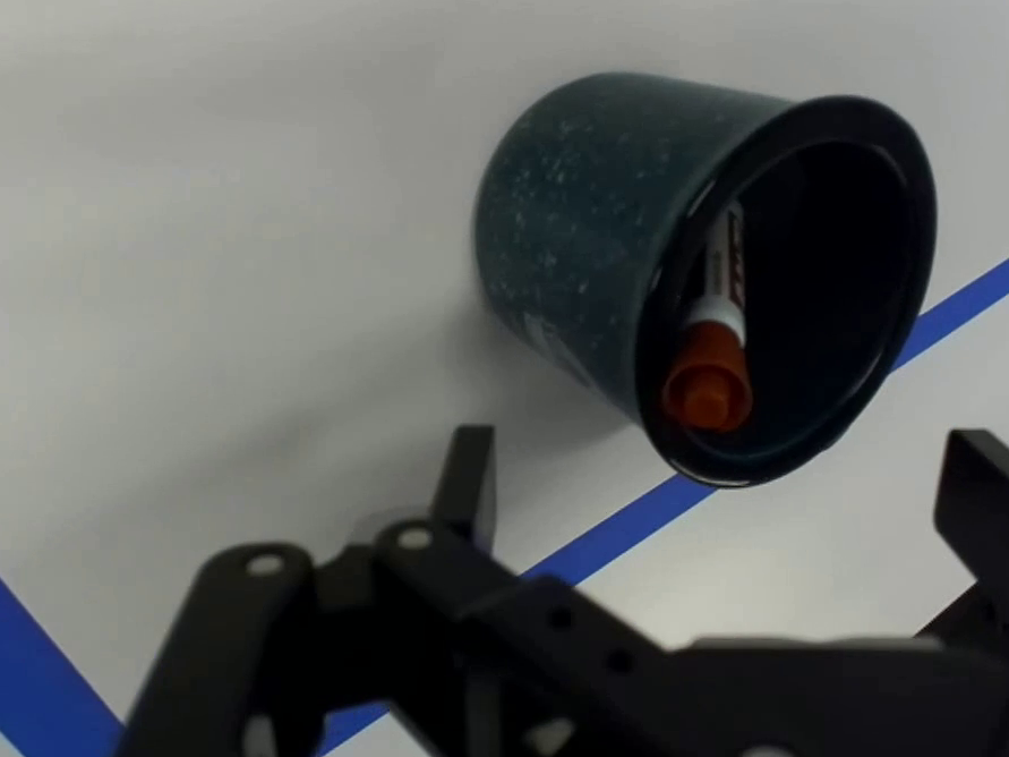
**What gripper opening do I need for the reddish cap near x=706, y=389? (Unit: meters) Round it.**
For the reddish cap near x=706, y=389, the width is 0.02m.

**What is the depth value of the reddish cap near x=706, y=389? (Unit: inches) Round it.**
The depth of the reddish cap near x=706, y=389 is 7in.

